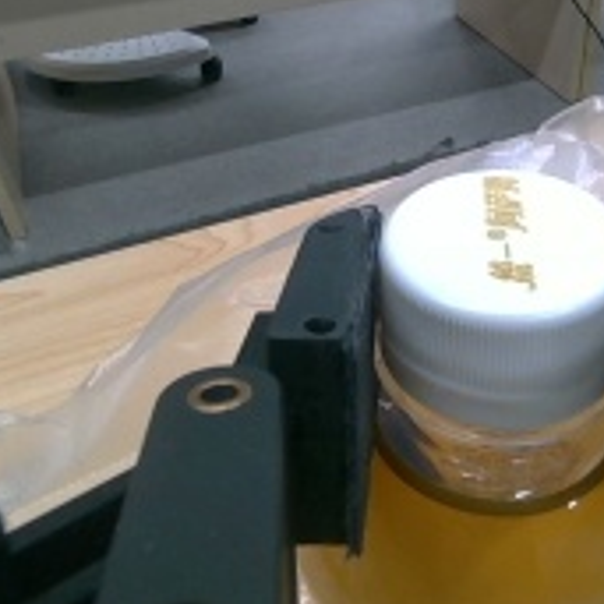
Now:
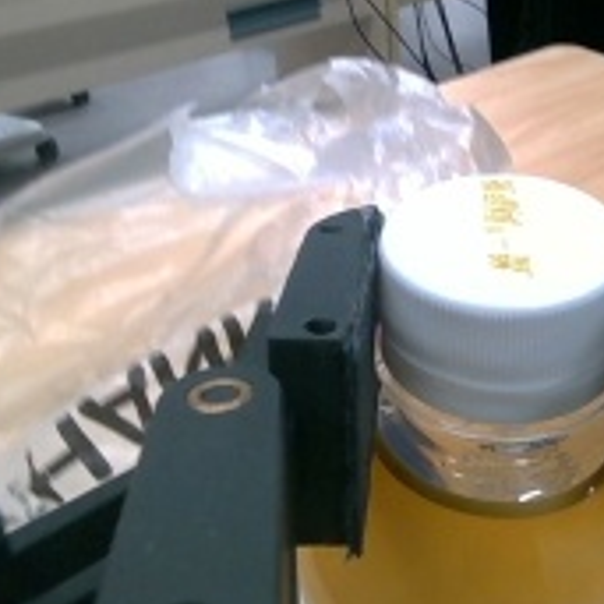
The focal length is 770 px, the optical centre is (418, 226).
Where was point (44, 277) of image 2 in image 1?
hidden
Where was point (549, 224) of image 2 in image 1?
moved
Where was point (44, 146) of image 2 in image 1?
[209, 64]
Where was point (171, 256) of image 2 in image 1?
hidden
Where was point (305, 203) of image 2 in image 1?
out of view
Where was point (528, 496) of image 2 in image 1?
moved
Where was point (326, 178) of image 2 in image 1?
out of view
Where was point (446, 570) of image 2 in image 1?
moved
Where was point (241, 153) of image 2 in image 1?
hidden
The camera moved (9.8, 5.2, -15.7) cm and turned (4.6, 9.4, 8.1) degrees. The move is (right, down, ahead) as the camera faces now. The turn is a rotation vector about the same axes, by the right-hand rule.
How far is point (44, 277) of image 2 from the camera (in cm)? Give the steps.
Match in image 1: hidden, so can't triangulate
Estimated depth ≈ 36.0 cm
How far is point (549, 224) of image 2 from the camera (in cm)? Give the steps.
Match in image 1: it moved, so can't triangulate
Estimated depth ≈ 8.9 cm
